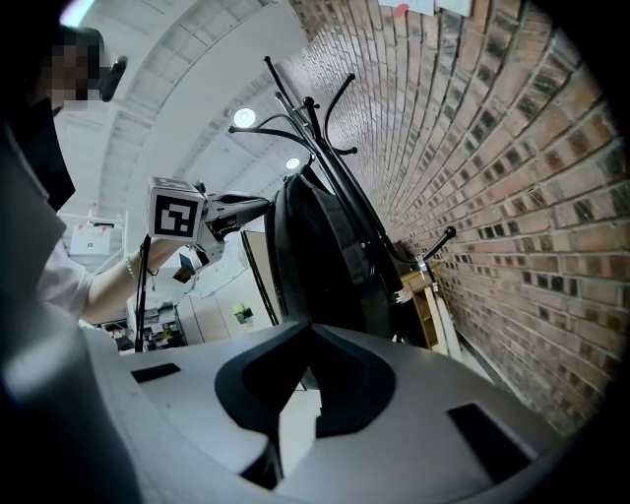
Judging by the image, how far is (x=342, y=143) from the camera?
1.862 meters

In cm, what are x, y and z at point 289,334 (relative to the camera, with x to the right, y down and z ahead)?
(-1.6, 5.3, 8.4)

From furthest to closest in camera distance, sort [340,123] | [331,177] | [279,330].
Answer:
[340,123]
[331,177]
[279,330]

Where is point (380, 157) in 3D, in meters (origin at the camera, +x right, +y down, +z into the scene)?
(0.535, -0.752, 1.052)

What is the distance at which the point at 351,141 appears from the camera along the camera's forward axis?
1.434 m

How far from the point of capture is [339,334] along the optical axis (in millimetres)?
87

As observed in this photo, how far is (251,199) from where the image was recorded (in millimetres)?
263

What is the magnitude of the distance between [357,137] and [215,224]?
155.6 centimetres

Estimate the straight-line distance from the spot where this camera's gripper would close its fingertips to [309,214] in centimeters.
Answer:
19.5

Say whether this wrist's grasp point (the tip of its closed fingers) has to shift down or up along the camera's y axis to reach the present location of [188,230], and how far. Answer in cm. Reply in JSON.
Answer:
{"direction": "up", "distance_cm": 7.7}

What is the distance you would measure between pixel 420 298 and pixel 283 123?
4535 mm

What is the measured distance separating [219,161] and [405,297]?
195.70 inches

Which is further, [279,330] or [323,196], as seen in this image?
[323,196]

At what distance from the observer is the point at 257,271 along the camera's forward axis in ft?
4.394

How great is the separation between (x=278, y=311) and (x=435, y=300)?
1307mm

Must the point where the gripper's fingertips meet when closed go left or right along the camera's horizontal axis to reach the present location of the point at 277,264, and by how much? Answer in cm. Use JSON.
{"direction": "left", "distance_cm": 5.4}

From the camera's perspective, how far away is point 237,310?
1.349 metres

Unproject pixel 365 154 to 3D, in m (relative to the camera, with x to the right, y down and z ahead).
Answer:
(0.506, -0.959, 1.303)

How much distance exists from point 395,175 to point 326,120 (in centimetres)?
93.0

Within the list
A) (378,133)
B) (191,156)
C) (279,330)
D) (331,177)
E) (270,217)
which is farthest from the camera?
(191,156)

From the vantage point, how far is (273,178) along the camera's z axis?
475.0cm

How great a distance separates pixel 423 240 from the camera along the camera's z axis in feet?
3.526

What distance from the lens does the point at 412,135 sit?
1.729 ft

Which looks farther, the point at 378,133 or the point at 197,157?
the point at 197,157

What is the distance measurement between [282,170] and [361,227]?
16.969 feet

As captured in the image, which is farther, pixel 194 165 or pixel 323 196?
pixel 194 165

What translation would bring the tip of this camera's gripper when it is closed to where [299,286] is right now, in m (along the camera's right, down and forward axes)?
(-0.016, 0.003, 0.111)
